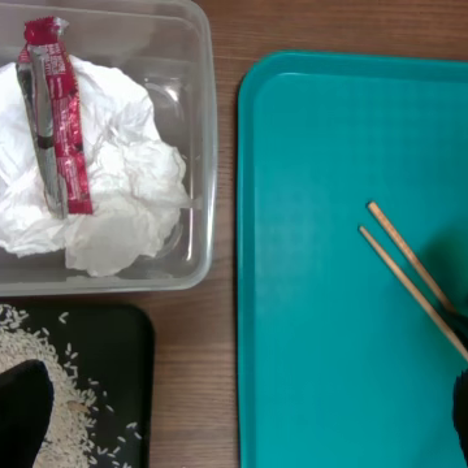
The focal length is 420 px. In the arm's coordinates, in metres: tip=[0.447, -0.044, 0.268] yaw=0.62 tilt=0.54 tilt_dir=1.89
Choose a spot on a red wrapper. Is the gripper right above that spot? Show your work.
Red wrapper: pixel (43, 50)
Spot straight below the gripper: (198, 291)
Offset right in the picture ~ -0.099 m
Offset up in the picture ~ 0.151 m
Picture right, in the arm's axes = (cos(yaw), sin(yaw)) = (cos(0.62), sin(0.62)) = (0.814, 0.581)
Picture up, in the arm's axes = (-sin(yaw), cos(yaw)) = (-0.581, 0.814)
Move = offset right * picture right + offset up * picture up = -0.099 * (0.814, 0.581) + 0.151 * (-0.581, 0.814) = (-0.168, 0.065) m
Goal = tip + move = (0.447, -0.044) + (-0.168, 0.065) = (0.279, 0.021) m
Length of the move = sqrt((-0.168)**2 + 0.065**2) = 0.180 m
Lined up (within 0.02 m)? 0.180 >= 0.02, so no
